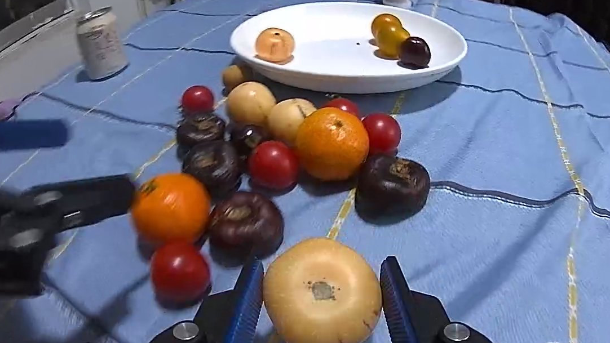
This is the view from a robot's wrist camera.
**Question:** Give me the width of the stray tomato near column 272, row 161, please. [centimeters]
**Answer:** Approx. 3.1 centimeters.

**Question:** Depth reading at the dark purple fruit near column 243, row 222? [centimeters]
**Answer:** Approx. 17.5 centimeters.

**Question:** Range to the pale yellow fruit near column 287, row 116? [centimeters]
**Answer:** Approx. 23.7 centimeters.

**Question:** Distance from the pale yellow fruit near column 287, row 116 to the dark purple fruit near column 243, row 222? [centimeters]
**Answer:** Approx. 9.2 centimeters.

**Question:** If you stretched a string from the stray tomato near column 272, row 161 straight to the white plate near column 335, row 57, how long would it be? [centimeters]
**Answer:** Approx. 20.3 centimeters.

